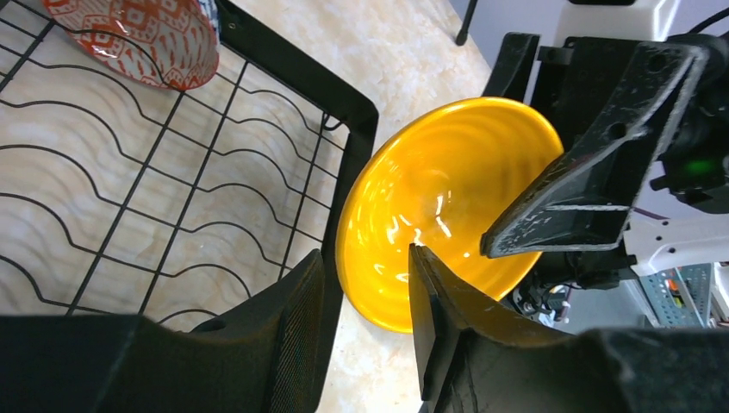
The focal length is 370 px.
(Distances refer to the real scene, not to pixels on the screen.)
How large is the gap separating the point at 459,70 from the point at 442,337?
631mm

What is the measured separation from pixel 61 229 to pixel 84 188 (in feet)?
0.100

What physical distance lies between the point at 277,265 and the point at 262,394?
0.269 meters

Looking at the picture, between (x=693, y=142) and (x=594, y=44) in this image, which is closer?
(x=594, y=44)

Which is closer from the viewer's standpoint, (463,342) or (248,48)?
(463,342)

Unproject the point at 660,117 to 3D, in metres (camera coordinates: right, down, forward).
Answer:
(0.137, -0.041, 0.168)

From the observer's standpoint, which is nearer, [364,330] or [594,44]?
[594,44]

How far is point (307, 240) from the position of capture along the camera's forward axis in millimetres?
348

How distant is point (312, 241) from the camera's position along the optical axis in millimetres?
351

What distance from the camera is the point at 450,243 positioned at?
205mm

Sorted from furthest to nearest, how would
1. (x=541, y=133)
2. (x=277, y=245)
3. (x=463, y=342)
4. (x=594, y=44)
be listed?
(x=277, y=245) > (x=594, y=44) > (x=541, y=133) > (x=463, y=342)

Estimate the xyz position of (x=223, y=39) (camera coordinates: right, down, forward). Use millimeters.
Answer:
(-128, -152, 338)

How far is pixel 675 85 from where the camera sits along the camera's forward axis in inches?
6.27

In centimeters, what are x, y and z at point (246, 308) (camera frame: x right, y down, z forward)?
(-2.8, 2.4, 8.7)

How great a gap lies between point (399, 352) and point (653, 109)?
330 millimetres

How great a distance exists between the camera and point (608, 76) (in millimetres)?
192

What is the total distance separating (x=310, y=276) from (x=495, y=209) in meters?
0.127

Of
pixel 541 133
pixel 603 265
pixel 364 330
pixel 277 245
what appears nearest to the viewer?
pixel 541 133

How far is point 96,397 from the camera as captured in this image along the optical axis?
3.0 cm

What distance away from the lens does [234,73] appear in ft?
1.135

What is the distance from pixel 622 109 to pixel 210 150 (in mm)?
285

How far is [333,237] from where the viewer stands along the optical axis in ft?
1.158

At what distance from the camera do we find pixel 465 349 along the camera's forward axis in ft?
0.209
